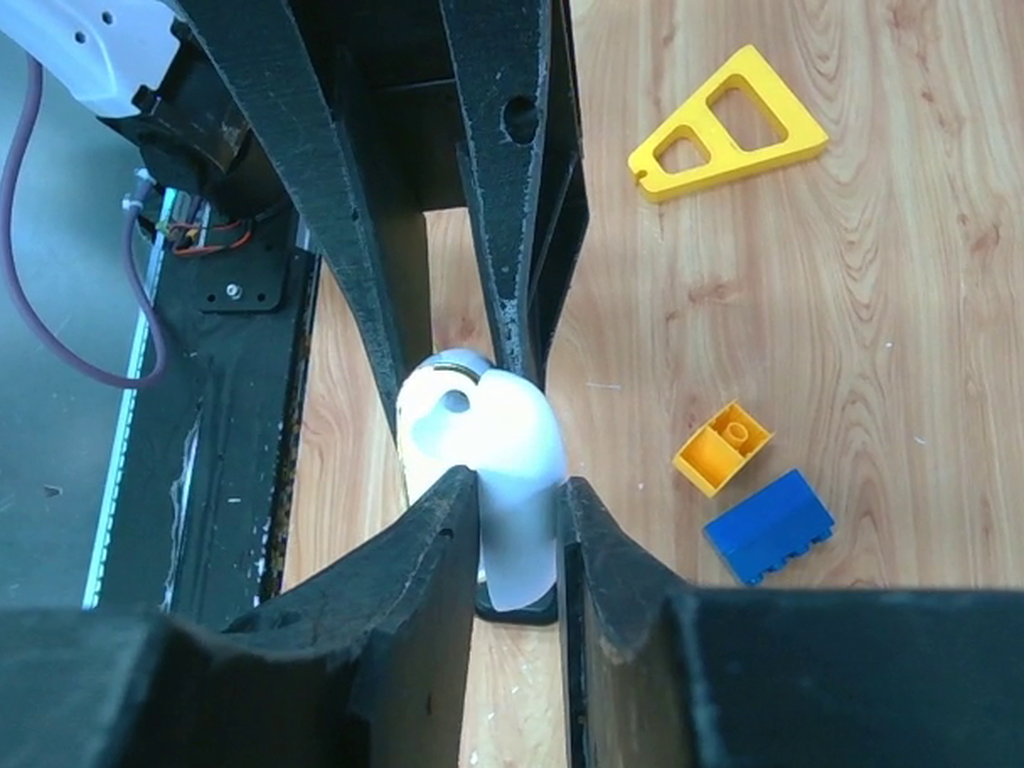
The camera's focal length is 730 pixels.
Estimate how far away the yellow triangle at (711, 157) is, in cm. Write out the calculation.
Real span ≈ 11.9 cm
Endpoints: (660, 201), (790, 92)
Span in the image = √((790 - 660)² + (201 - 92)²) = 170 px
Distance from the camera = focal length × real span / span in the image = 730 × 11.9 / 170 = 51.1 cm
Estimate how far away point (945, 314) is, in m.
0.465
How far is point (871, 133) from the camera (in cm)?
50.4
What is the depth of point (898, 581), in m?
0.429
